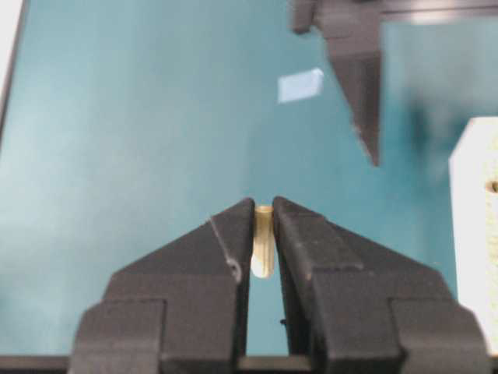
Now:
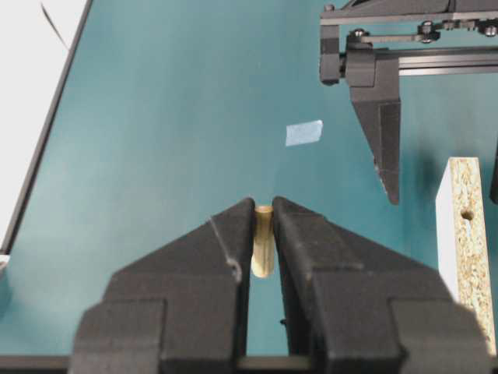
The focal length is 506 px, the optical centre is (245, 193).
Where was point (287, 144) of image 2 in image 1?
[281, 99]
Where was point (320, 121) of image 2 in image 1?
[318, 71]
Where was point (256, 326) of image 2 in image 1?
[263, 308]
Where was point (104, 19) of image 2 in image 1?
out of view
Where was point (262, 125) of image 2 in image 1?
[251, 78]
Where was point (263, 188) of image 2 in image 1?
[258, 152]
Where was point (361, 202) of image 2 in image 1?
[369, 164]
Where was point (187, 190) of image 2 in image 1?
[172, 159]
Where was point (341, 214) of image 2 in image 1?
[349, 179]
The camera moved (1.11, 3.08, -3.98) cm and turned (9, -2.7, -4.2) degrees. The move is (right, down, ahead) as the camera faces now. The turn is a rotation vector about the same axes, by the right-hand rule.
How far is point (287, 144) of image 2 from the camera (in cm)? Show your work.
Same point in image 1: (281, 99)
Lens distortion: small
With the camera's turn undone = (281, 99) rotated by (-9, 2.7, 4.2) degrees = (308, 183)
Parallax in y = 183 - 144 = 39 px
Pixels from centre = 183 - 193 = -10 px
Depth = (focal length · move down - pixels from centre · move ahead) / parallax = (506 · 3.08 - (-10) · (-3.98)) / 39 = (1558.48 - 39.8) / 39 = 1518.68 / 39 = 38.9 cm
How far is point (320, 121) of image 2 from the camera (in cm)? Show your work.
Same point in image 1: (318, 71)
Lens distortion: small
With the camera's turn undone = (318, 71) rotated by (-9, 2.7, 4.2) degrees = (346, 158)
Parallax in y = 158 - 121 = 37 px
Pixels from centre = 158 - 193 = -35 px
Depth = (focal length · move down - pixels from centre · move ahead) / parallax = (506 · 3.08 - (-35) · (-3.98)) / 37 = (1558.48 - 139.3) / 37 = 1419.18 / 37 = 38.4 cm
